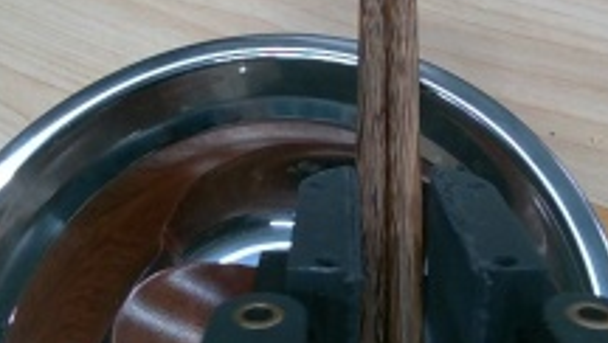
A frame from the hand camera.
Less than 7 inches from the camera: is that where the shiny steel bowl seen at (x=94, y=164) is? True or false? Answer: True
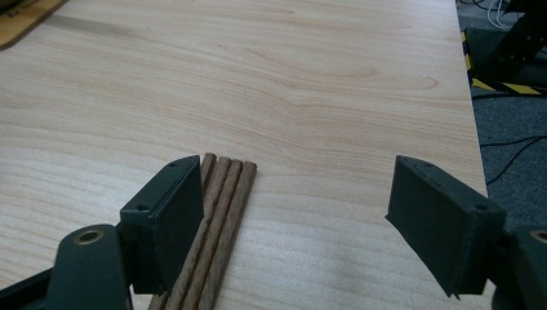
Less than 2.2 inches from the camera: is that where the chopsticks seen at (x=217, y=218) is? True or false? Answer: False
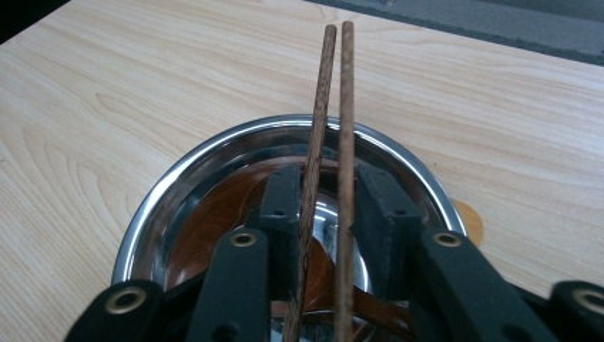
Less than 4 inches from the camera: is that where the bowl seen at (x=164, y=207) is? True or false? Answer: False
